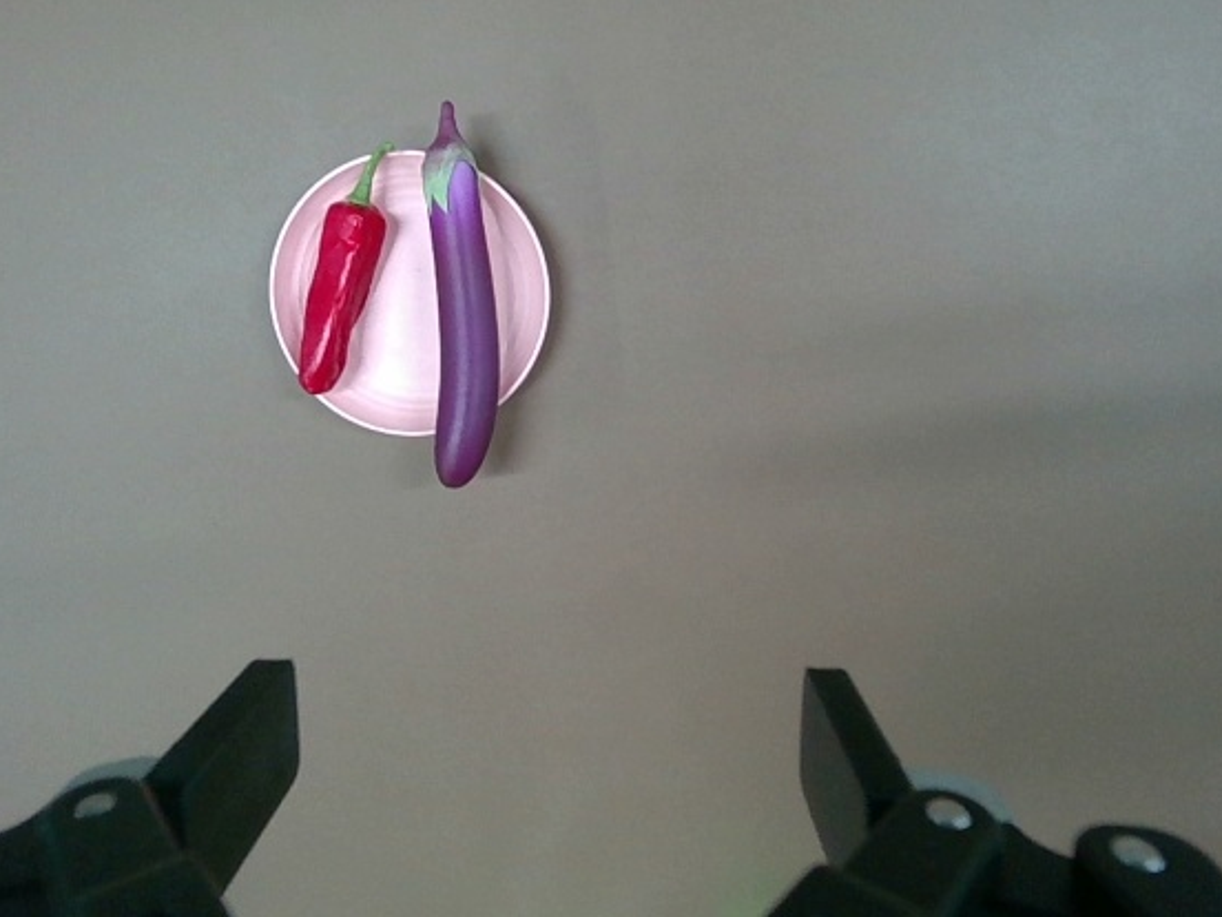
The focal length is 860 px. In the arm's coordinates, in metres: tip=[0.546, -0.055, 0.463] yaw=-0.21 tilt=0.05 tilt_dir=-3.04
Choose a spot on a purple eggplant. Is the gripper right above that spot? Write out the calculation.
Purple eggplant: pixel (468, 408)
Where the gripper would land: (621, 414)
Gap right in the image ≈ -0.098 m
Gap up in the image ≈ 0.015 m
Image right, in the arm's axes = (cos(yaw), sin(yaw)) = (cos(-0.21), sin(-0.21)) = (0.978, -0.208)
Image up, in the arm's axes = (-sin(yaw), cos(yaw)) = (0.208, 0.978)
Move = gap right × image right + gap up × image up = -0.098 × (0.978, -0.208) + 0.015 × (0.208, 0.978) = (-0.093, 0.035) m
Goal = tip + move = (0.546, -0.055) + (-0.093, 0.035) = (0.453, -0.020) m
Distance to move = √((-0.093)² + 0.035²) = 0.099 m
Lined up (within 0.02 m)? 0.099 ≥ 0.02, so no
